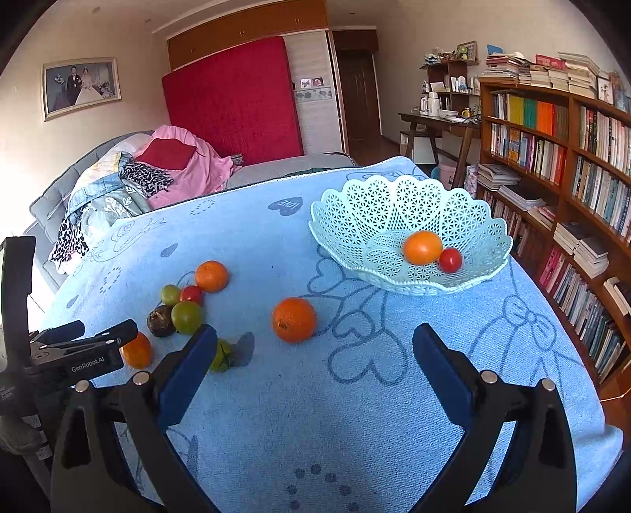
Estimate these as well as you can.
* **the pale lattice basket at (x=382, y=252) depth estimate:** 26.8 cm
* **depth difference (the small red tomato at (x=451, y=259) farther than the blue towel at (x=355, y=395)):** 6.6 cm
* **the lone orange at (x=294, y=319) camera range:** 18.6 cm
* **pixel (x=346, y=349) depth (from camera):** 18.5 cm
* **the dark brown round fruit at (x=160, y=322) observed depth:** 20.9 cm
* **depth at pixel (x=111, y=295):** 27.3 cm
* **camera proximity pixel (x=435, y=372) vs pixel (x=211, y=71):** Pixel (x=435, y=372)
